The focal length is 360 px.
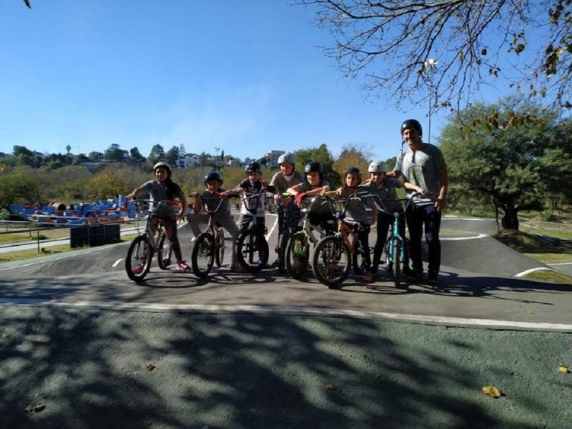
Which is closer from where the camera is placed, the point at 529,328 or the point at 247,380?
the point at 247,380

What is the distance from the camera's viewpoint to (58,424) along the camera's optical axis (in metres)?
2.58

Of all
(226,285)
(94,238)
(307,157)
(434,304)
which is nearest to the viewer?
(434,304)

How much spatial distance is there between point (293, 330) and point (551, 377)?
6.85 ft

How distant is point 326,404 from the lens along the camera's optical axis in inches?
102

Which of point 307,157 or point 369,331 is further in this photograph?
point 307,157

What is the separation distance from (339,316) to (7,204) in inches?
2441

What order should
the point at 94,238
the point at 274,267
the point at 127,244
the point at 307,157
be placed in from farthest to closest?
the point at 307,157 → the point at 94,238 → the point at 127,244 → the point at 274,267

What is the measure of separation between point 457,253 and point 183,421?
54.5 feet

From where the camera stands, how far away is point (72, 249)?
61.0ft

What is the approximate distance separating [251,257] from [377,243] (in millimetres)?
2095

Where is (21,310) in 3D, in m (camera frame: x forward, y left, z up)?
(4.01, 2.91, -1.06)

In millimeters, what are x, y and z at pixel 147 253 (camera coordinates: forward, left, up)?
(5633, 2142, -606)

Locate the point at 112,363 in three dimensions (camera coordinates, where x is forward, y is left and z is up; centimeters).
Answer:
(312, 149, -127)

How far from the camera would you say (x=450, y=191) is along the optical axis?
29094 millimetres

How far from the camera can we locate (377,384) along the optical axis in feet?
9.04

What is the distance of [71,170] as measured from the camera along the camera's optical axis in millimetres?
78875

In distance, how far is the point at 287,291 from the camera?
15.6ft

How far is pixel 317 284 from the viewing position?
208 inches

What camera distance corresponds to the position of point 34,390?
2.91 meters

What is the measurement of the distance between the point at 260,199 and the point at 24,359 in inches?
141

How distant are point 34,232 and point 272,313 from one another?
30.7 metres

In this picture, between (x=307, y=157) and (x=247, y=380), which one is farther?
(x=307, y=157)
